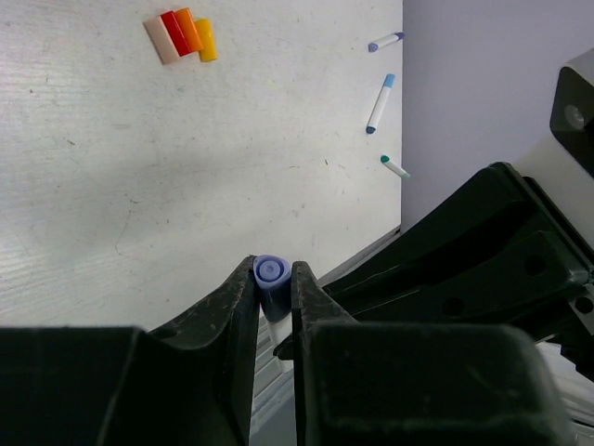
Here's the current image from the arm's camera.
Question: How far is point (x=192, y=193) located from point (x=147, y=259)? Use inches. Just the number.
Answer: 2.6

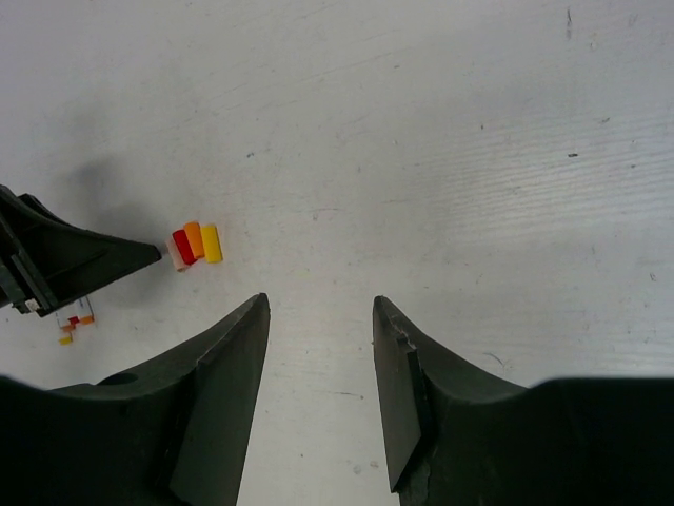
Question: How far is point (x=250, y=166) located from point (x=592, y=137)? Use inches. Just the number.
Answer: 9.1

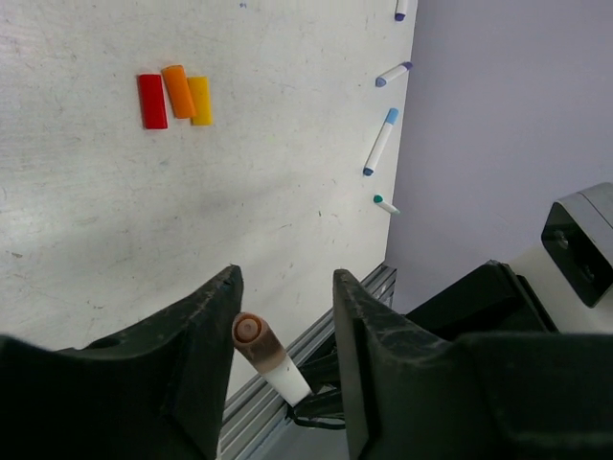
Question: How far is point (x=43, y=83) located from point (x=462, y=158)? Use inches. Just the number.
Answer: 24.7

